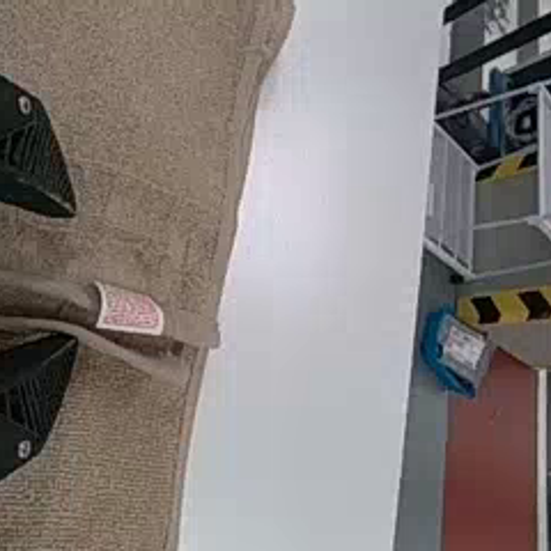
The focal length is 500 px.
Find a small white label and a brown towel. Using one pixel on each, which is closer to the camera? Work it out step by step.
Small white label: at (129, 315), depth ~ 20.6 cm
Brown towel: at (143, 70), depth ~ 24.5 cm
Depths: 20.6 < 24.5
Answer: small white label
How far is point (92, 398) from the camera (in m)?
0.21
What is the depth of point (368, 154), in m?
0.38
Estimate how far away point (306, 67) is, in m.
0.35
